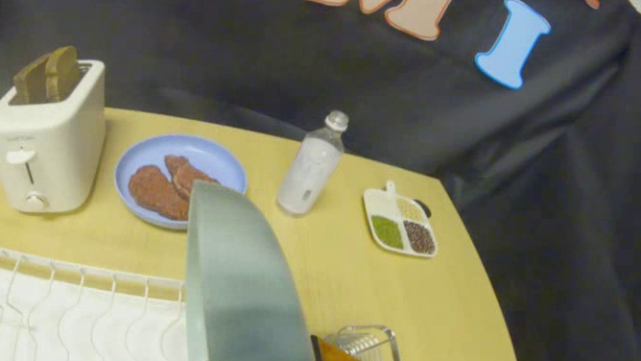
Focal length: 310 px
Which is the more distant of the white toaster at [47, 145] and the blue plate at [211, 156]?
Probably the blue plate.
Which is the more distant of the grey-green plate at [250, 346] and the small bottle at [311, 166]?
Probably the small bottle.
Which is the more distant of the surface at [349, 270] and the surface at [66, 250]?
Probably the surface at [349, 270].
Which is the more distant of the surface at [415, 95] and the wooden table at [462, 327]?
Probably the surface at [415, 95].
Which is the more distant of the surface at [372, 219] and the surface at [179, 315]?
Probably the surface at [372, 219].
